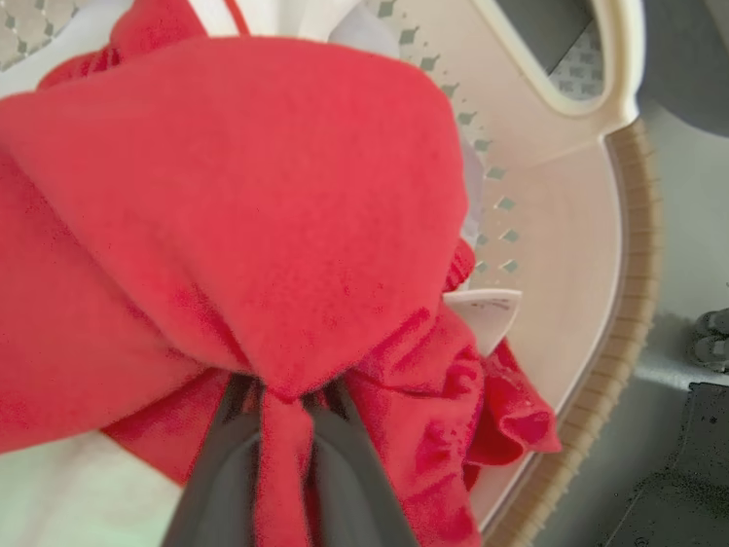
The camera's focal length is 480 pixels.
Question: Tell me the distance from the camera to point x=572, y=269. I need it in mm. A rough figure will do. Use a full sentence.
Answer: The camera is separated from point x=572, y=269 by 181 mm.

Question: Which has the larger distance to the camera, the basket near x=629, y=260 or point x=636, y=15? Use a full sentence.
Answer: From the camera's viewpoint, the farther of the basket near x=629, y=260 and point x=636, y=15 is the basket near x=629, y=260.

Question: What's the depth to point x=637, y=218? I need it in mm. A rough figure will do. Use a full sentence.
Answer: The depth at point x=637, y=218 is 164 mm.

